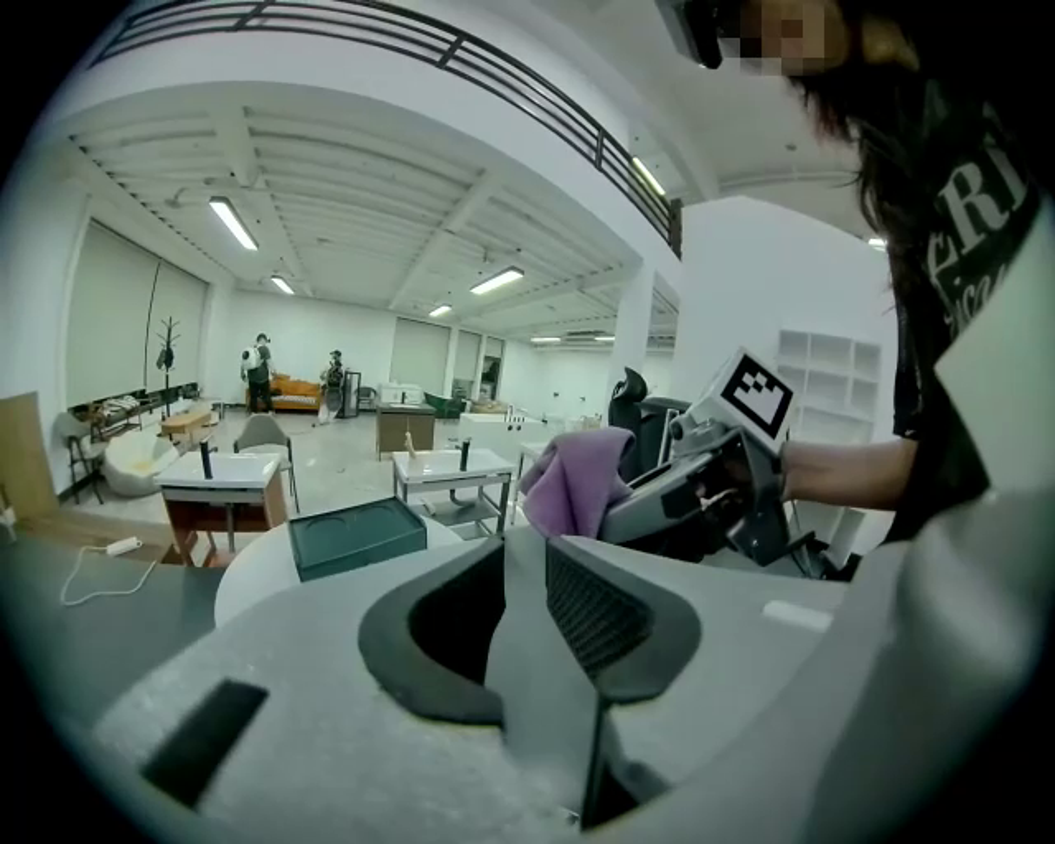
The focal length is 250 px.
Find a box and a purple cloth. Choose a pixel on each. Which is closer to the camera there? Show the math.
Box: at (342, 541), depth ≈ 35.0 cm
Purple cloth: at (569, 488), depth ≈ 17.2 cm
Comparison: 17.2 < 35.0
Closer: purple cloth
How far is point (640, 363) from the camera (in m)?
2.22
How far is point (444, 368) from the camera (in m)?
5.27
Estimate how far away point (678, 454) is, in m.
0.20
